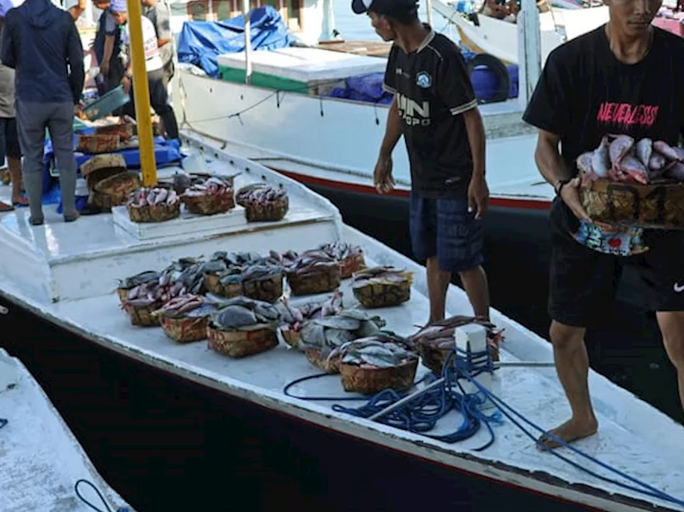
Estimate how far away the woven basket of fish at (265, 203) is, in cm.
719.9
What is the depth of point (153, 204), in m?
6.930
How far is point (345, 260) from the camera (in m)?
6.672
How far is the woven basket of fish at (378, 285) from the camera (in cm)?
613.7
